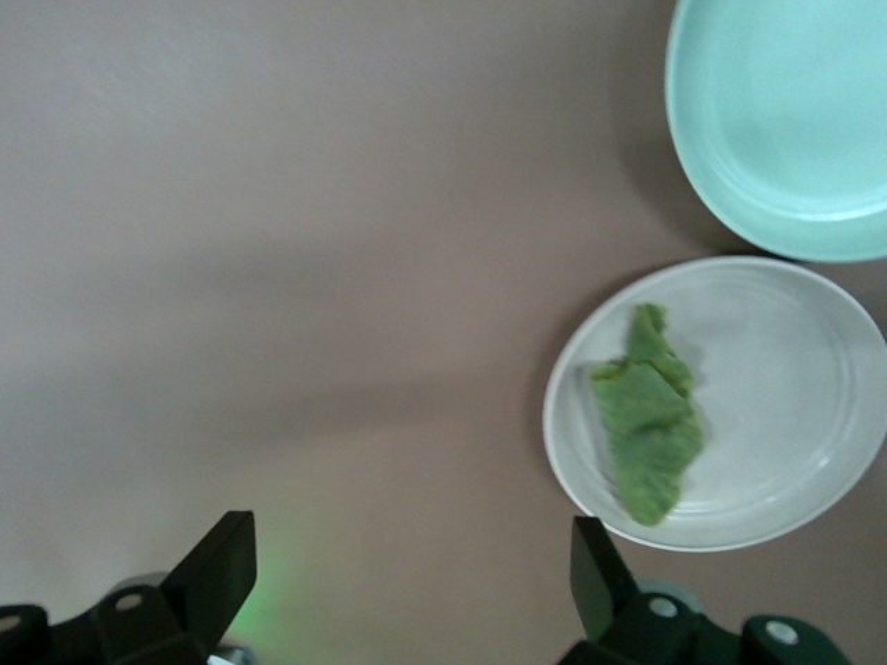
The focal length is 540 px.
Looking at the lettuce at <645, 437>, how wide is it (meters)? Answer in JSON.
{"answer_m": 0.059}
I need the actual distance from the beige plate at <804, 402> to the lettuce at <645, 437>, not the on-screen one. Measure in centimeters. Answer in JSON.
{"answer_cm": 10.1}
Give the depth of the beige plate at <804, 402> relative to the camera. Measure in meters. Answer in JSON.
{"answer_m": 0.328}
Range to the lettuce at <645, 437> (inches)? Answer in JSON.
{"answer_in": 12.9}
